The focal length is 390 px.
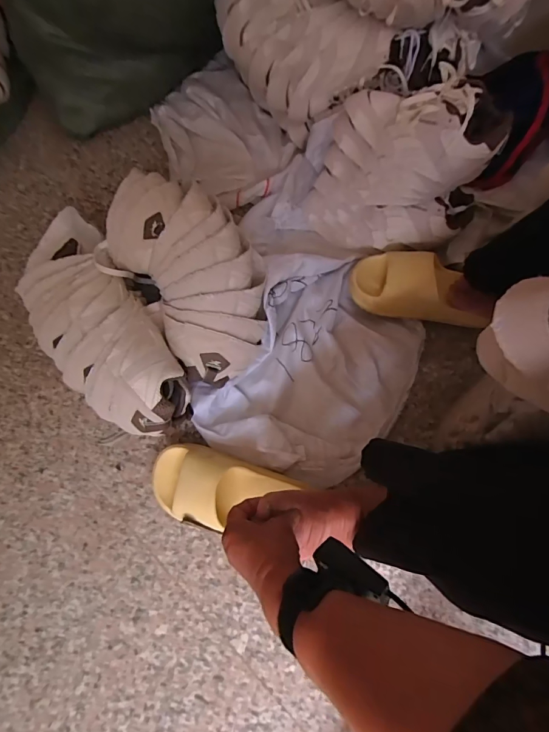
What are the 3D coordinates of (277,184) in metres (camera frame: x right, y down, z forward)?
(0.006, -0.340, 0.731)

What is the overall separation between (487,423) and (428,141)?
37.3cm

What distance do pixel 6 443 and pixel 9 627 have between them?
0.839 ft

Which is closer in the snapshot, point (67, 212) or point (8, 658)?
point (8, 658)

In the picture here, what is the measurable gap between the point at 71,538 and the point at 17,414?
0.221 m

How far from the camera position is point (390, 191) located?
58.1 centimetres

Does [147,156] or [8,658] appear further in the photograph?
[147,156]

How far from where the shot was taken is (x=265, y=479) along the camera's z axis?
0.538 metres

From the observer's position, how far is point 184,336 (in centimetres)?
55.8

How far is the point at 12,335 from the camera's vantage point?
2.258ft

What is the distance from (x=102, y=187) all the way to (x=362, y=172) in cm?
53.5

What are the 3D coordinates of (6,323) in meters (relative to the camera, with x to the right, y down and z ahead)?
(-0.481, -0.076, 0.699)

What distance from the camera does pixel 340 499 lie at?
0.463 meters

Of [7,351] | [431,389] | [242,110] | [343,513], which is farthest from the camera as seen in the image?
[242,110]

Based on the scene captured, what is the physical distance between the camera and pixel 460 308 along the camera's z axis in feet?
2.021

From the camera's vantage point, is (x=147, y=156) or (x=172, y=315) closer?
(x=172, y=315)

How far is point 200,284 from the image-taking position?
55.6 centimetres

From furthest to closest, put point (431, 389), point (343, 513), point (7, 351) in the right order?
point (7, 351) → point (431, 389) → point (343, 513)

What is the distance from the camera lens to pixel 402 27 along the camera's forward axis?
610mm

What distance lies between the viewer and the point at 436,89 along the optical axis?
51.0 centimetres

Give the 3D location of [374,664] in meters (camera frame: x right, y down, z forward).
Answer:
(0.061, 0.183, 0.240)

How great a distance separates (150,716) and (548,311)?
2.036 ft

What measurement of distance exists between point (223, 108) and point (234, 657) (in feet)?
3.115
